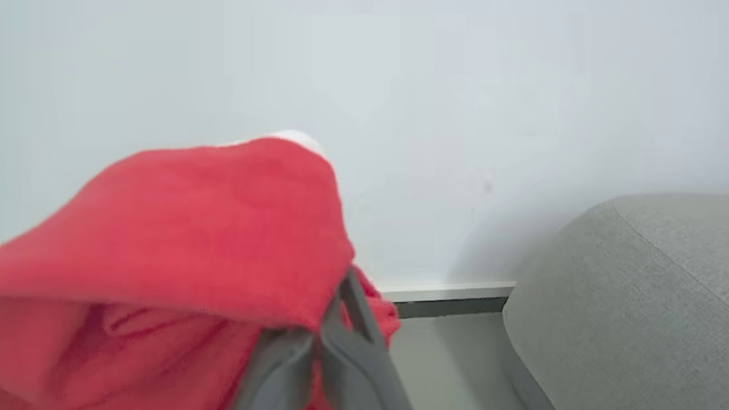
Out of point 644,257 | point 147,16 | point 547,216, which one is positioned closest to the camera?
point 147,16

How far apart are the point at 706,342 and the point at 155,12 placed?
578 millimetres

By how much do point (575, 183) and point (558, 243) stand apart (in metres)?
0.176

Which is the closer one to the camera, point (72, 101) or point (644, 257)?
point (72, 101)

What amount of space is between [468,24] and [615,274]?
0.310m

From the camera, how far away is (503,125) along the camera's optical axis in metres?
0.616

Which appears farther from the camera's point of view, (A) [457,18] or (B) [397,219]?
(B) [397,219]

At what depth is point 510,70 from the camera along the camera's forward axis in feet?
1.891

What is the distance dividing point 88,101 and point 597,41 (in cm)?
57.2

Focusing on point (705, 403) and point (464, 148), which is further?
point (464, 148)

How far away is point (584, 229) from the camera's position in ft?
1.854

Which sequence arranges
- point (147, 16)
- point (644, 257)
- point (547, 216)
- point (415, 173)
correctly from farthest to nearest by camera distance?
point (547, 216) → point (415, 173) → point (644, 257) → point (147, 16)

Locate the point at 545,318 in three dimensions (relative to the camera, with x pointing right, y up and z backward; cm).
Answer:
(22.4, -14.0, -57.6)

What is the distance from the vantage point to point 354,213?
60.9cm

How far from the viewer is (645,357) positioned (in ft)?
1.523

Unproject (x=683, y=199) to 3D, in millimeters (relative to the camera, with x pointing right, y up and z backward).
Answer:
(378, 5, -578)

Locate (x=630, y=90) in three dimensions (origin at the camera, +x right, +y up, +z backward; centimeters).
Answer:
(35.2, 14.8, -65.6)

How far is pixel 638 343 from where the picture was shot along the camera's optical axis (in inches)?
18.70

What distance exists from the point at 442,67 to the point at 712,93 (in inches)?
17.39

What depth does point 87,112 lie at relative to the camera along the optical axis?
0.430 m

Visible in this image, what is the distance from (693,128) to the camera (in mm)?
740

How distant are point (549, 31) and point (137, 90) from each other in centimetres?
45.3

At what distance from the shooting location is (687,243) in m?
0.494
